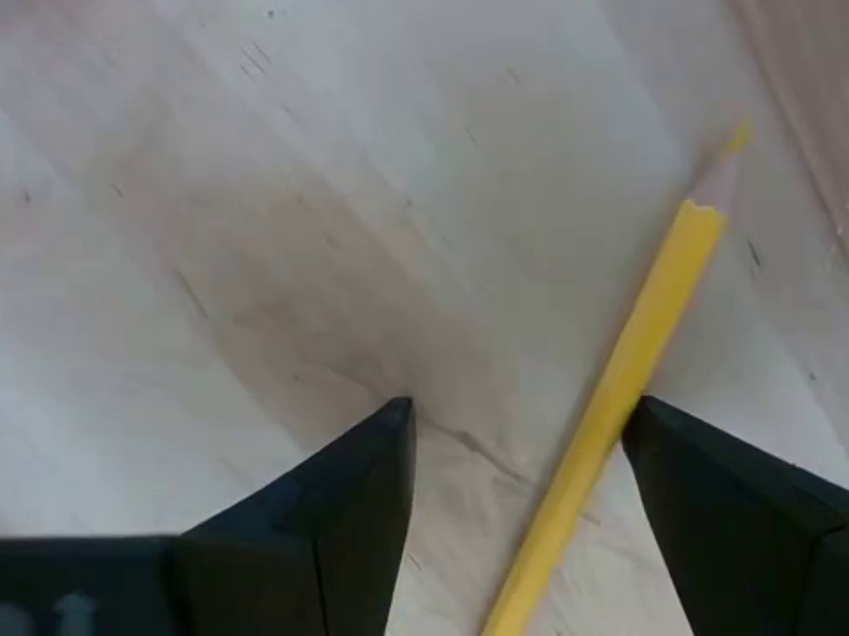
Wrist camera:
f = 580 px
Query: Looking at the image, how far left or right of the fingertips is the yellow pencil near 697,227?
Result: right by 0.024 metres
